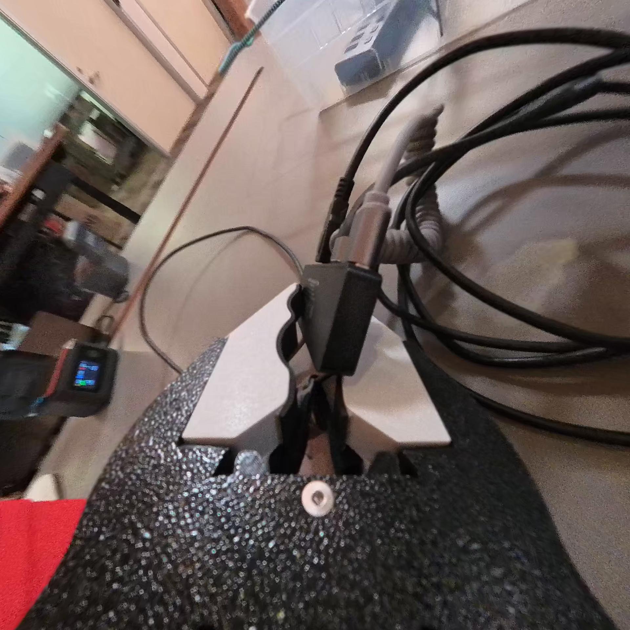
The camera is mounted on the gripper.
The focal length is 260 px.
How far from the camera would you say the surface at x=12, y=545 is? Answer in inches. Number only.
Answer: 4.8
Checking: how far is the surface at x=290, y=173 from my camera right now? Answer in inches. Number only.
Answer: 11.4
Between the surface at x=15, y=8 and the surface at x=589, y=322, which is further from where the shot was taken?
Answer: surface at x=15, y=8
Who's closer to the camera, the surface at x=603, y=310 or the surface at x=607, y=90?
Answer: surface at x=603, y=310
